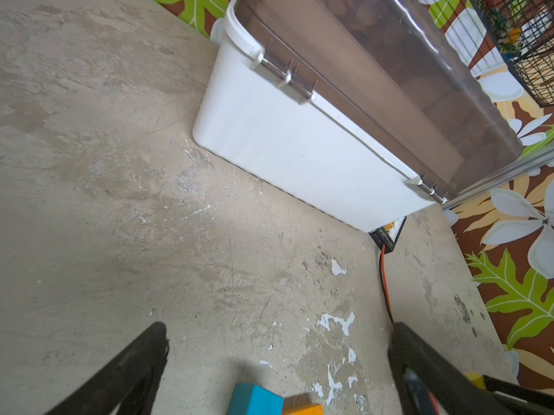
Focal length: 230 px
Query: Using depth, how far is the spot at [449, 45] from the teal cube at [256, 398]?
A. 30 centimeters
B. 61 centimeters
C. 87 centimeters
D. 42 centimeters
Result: A. 30 centimeters
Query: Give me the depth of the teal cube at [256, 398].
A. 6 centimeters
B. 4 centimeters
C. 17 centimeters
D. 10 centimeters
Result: C. 17 centimeters
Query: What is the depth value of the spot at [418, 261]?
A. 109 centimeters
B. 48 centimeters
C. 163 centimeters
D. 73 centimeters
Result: B. 48 centimeters
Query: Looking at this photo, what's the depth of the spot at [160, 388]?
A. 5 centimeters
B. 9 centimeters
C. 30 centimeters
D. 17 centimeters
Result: D. 17 centimeters
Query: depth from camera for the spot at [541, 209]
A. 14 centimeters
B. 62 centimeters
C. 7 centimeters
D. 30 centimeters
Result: B. 62 centimeters
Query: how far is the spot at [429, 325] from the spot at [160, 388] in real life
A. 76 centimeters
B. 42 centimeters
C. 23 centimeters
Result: B. 42 centimeters
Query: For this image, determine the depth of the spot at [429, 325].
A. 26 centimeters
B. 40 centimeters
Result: B. 40 centimeters
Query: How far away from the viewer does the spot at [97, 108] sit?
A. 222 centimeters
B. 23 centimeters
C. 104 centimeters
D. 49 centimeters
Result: B. 23 centimeters
